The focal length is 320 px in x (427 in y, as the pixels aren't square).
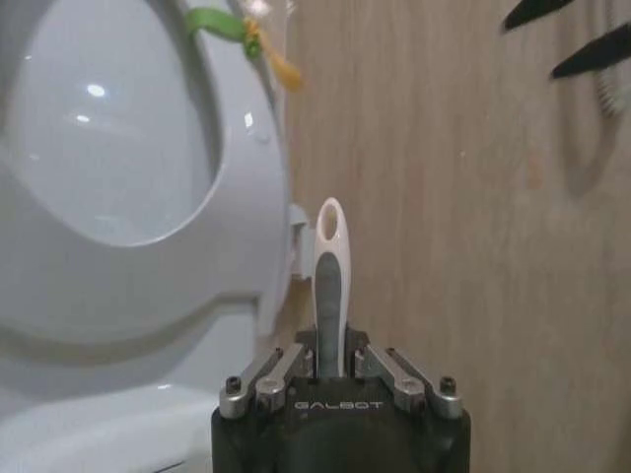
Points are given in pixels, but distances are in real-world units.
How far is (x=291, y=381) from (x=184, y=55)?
409 mm

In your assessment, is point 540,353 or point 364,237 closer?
point 540,353

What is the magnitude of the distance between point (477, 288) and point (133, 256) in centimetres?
51.2

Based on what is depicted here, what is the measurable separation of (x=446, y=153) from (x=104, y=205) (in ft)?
1.79

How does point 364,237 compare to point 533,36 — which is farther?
point 364,237

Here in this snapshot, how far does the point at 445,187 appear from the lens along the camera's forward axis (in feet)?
1.96

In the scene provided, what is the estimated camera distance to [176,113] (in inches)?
16.21

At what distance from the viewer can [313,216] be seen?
84.2 centimetres

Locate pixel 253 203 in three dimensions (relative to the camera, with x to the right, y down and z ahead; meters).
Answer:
(-0.078, -0.034, 0.386)

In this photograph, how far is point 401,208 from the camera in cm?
65.7

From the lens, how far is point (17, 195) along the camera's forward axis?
24.4 cm

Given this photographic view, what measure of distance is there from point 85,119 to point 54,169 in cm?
5.5

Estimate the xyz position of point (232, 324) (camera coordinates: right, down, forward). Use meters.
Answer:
(-0.102, 0.074, 0.375)

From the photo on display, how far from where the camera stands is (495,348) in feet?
1.71

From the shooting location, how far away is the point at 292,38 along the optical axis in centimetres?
96.8

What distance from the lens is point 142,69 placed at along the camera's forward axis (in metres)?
0.40

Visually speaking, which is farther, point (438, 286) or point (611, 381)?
point (438, 286)

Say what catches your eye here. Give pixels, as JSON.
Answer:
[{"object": "toilet brush", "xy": [330, 285]}]
